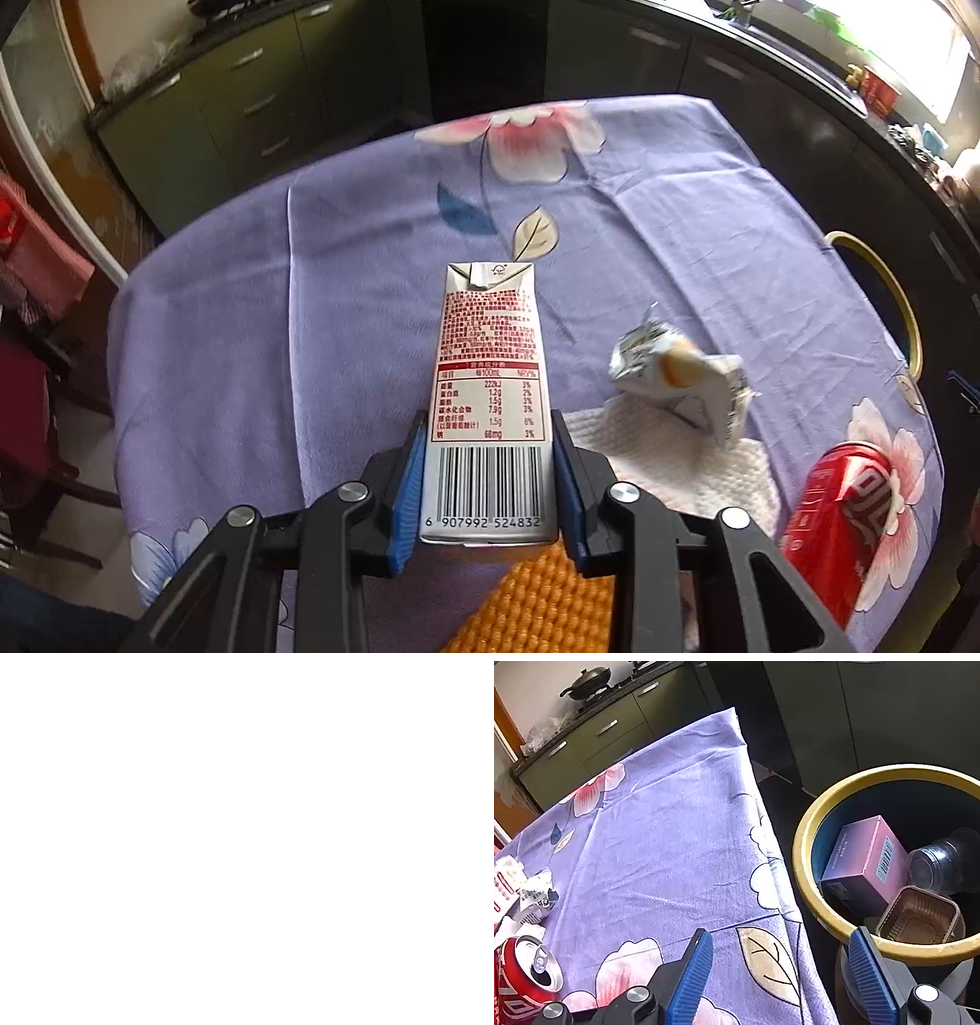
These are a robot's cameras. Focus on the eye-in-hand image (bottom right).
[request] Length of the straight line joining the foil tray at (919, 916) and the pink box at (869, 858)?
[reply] approximately 84 millimetres
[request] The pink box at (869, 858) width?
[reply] approximately 83 millimetres
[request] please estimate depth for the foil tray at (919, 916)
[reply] approximately 283 millimetres
